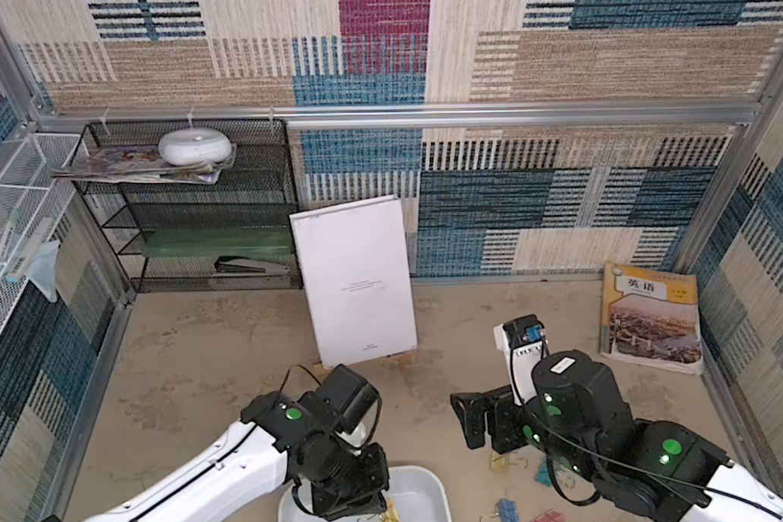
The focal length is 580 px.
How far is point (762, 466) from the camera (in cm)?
100.6
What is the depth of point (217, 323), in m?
1.169
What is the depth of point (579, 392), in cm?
50.9
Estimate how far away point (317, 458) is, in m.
0.594
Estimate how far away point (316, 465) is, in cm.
59.9
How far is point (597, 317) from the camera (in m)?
1.160
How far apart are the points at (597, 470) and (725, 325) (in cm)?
78.1
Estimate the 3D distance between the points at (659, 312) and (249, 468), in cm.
96.3
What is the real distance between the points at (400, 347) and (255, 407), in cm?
48.0
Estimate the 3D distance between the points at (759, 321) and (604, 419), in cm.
68.8
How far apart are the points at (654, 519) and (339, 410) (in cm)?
32.0
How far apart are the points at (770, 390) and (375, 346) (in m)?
0.682
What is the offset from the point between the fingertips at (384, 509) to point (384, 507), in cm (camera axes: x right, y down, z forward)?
0.0, -0.7, -1.4
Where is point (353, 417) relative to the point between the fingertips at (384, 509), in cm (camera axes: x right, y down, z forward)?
-3.6, -14.1, -12.5
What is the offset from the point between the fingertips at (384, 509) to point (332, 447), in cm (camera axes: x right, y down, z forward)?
-5.7, -11.5, -16.8
